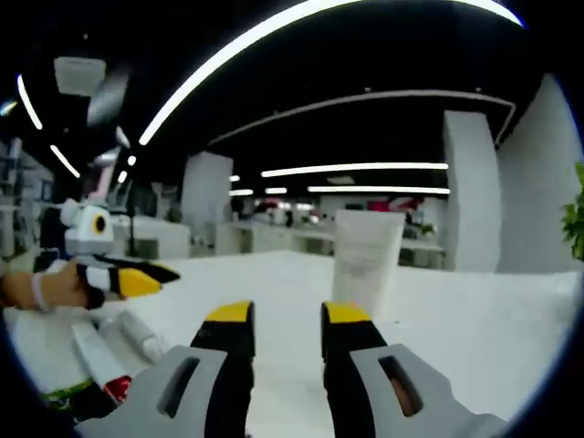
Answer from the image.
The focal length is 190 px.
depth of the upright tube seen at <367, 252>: 14 cm
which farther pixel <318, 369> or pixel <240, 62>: Pixel <240, 62>
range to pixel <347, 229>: 15 cm
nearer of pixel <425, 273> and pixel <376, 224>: Pixel <376, 224>
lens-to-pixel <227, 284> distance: 47 cm
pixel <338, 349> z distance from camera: 6 cm
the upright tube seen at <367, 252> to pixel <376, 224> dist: 2 cm
